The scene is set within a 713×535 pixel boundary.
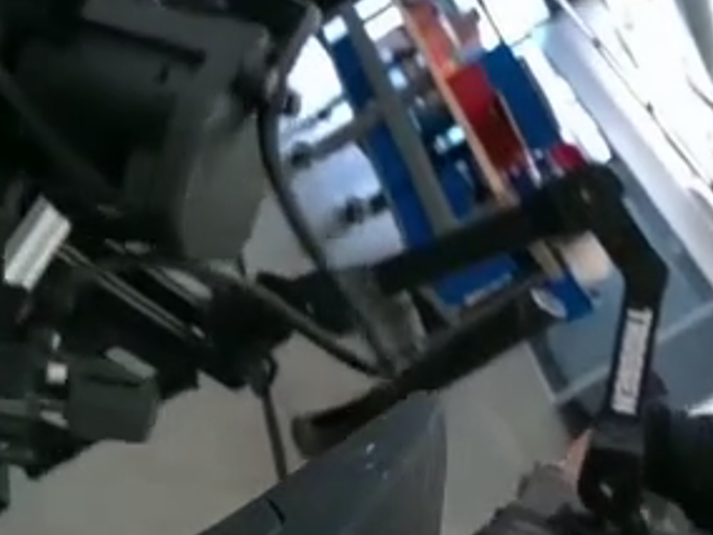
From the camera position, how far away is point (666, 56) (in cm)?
469.4

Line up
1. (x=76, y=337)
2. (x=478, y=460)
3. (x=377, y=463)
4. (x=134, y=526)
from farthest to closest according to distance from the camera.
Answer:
(x=478, y=460)
(x=134, y=526)
(x=76, y=337)
(x=377, y=463)

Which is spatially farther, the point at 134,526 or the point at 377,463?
the point at 134,526

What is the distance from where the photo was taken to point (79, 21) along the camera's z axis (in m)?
0.262

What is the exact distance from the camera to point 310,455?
2622mm

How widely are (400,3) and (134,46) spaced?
13.910 ft

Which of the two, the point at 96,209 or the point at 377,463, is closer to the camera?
the point at 377,463

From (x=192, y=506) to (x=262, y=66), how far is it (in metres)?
1.862

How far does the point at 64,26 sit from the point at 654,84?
5028 millimetres

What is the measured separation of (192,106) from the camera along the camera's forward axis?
248 mm

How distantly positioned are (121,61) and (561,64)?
486.8 cm

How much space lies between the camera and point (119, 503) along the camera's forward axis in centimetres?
178.8

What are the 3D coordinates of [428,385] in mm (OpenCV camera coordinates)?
(251, 405, 2794)

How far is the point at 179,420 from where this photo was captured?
2.151 m

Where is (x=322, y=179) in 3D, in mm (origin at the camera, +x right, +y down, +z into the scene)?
(-138, -414, 3999)

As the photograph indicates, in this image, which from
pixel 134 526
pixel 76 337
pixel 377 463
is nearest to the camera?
pixel 377 463

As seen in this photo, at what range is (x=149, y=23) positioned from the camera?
0.841 ft

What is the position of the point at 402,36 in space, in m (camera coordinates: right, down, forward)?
(0.254, -1.179, 4.245)

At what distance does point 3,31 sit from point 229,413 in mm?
2176

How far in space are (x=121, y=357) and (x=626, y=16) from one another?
4592mm

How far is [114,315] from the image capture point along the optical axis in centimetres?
69.5

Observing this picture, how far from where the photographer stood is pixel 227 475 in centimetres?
217.7

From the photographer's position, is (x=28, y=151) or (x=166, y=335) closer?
(x=28, y=151)
